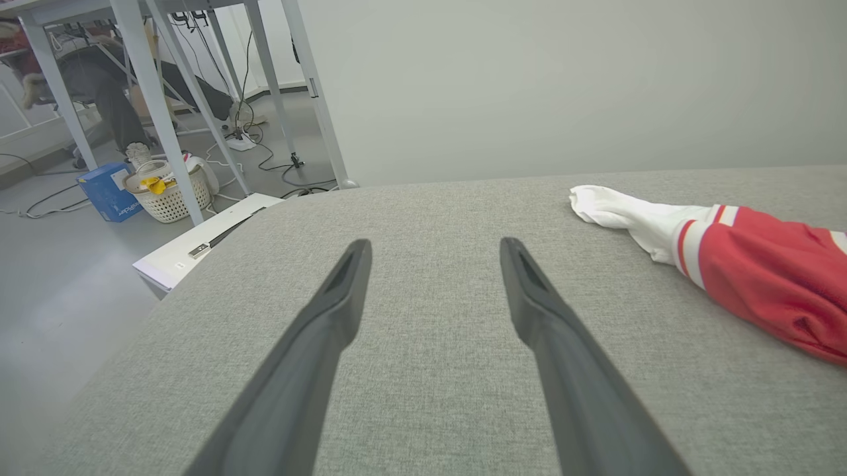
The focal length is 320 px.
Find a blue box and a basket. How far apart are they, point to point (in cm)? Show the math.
Blue box: at (109, 191), depth: about 117.3 cm
Basket: at (165, 194), depth: about 109.1 cm
Difference in the image plane: about 29.6 cm
Depth difference = 117.3 - 109.1 = 8.2 cm
Total distance = sqrt(difference in the image plane^2 + depth difference^2) = sqrt(29.6^2 + 8.2^2) = 30.7 cm
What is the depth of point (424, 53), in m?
0.485
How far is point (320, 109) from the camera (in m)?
0.585
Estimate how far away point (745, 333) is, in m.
0.170
